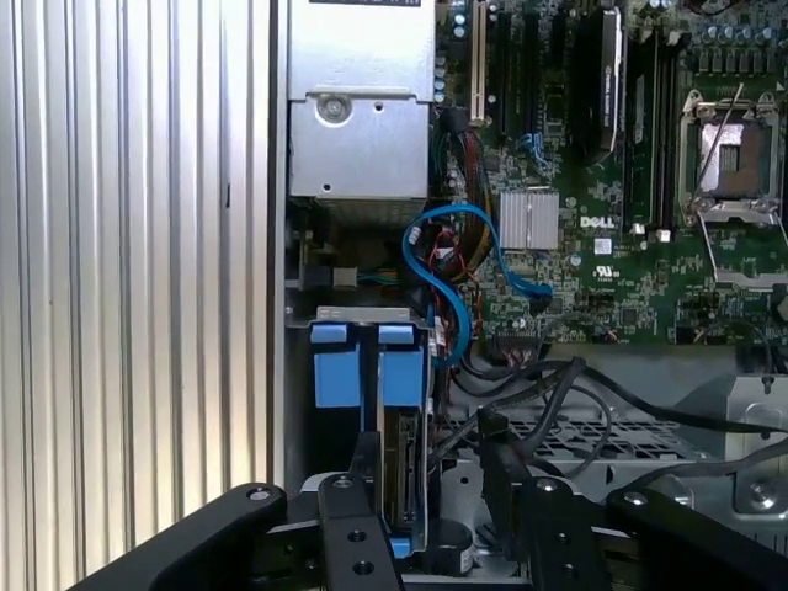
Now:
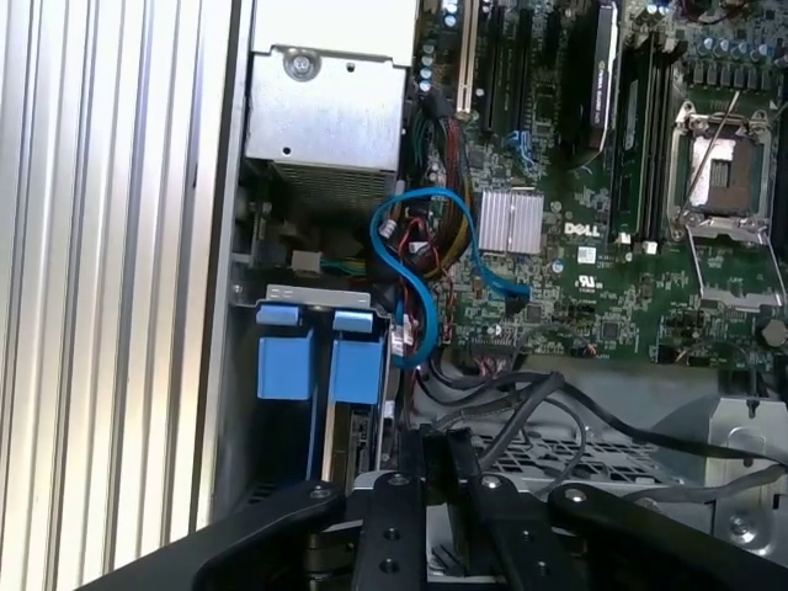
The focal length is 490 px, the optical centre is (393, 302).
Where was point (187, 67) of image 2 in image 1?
[213, 94]
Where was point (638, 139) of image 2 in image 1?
[647, 133]
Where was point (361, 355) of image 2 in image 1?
[404, 363]
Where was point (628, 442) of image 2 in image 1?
[651, 420]
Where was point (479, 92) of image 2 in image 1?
[491, 99]
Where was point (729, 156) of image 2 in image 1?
[738, 141]
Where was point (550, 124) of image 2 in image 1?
[562, 124]
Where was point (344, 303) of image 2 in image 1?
[386, 318]
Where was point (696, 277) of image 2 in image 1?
[709, 261]
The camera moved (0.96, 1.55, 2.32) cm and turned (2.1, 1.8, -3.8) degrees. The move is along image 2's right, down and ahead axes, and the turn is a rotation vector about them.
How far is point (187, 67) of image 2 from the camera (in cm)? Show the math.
In image 1: (213, 94)
Lens distortion: small
Corrected for the turn = (213, 94) rotated by (-2.1, -1.8, 3.8) degrees = (212, 101)
Disparity in y = 101 - 67 = 34 px
Pixels from centre = 101 - 302 = -201 px
Depth = (focal length * move down - pixels from centre * move ahead) / disparity = (490 * 1.55 - (-201) * 2.32) / 34 = (759.5 - (-466.32)) / 34 = 1225.82 / 34 = 36.1 cm
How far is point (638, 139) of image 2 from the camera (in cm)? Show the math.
In image 1: (647, 133)
Lens distortion: small
Corrected for the turn = (647, 133) rotated by (-2.1, -1.8, 3.8) degrees = (635, 171)
Disparity in y = 171 - 139 = 32 px
Pixels from centre = 171 - 302 = -131 px
Depth = (focal length * move down - pixels from centre * move ahead) / disparity = (490 * 1.55 - (-131) * 2.32) / 32 = (759.5 - (-303.92)) / 32 = 1063.42 / 32 = 33.2 cm
